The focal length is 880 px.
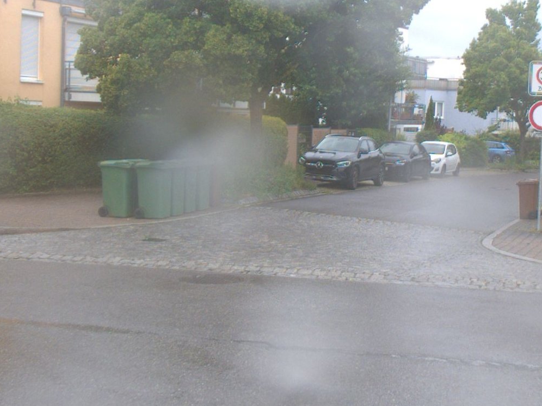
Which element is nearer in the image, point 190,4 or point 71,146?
point 190,4

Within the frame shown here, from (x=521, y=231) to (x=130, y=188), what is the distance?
7950 mm

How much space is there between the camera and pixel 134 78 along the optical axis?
62.5 ft

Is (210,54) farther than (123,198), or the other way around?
(210,54)

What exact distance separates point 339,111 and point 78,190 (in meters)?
19.8

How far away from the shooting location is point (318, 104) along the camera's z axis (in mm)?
39216

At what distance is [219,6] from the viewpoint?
21337 millimetres

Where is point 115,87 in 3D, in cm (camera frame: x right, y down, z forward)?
(-342, -243, 1942)

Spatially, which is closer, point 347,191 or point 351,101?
point 347,191

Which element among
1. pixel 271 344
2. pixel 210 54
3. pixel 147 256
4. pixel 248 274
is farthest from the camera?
pixel 210 54

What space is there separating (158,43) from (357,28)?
518 centimetres

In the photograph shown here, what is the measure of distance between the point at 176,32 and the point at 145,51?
117 centimetres

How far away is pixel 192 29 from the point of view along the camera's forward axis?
64.8ft

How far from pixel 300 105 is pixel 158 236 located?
26.7 meters

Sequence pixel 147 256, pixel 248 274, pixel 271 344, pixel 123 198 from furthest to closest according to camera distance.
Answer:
1. pixel 123 198
2. pixel 147 256
3. pixel 248 274
4. pixel 271 344

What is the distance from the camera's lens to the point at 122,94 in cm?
1953

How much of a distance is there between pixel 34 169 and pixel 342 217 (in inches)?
312

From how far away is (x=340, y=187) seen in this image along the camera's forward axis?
27.4m

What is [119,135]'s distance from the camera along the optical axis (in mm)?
22610

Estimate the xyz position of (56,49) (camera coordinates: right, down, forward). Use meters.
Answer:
(-7.06, -4.85, 29.10)

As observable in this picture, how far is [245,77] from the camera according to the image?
1954 cm

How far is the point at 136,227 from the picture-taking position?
635 inches

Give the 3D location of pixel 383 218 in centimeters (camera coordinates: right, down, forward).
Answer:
(245, 32, 1907)
